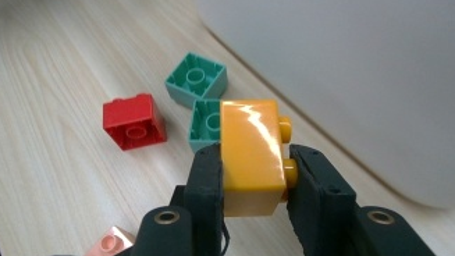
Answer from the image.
Query: In the camera's frame, what displacement brings the red block seen at 134,120 to where the green toy brick seen at 196,80 is? Give left/right, up/down and forward/back. Measure in m. No need to be exact.
Result: 0.03 to the right; 0.03 up; 0.03 forward
Query: Does the green toy brick seen at 196,80 have a width larger than 0.07 meters?
Result: no
